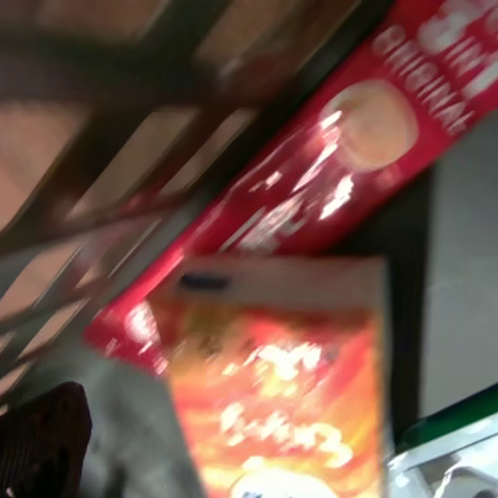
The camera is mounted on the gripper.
Operator: tcp to the red packet seen at <407, 112> along the approach axis, how far
[1] 0.9 inches
[2] 0.5 inches
Robot: 1
Operator: How far apart sideways are the gripper tips and the orange packet seen at <282, 388>, and in what direction?
Robot: 0.1 inches left
Operator: Vertical misalignment, gripper frame, to the red packet seen at <407, 112>: how much and which way?
[1] 2.2 inches up
[2] 2.2 inches down
Robot: 1
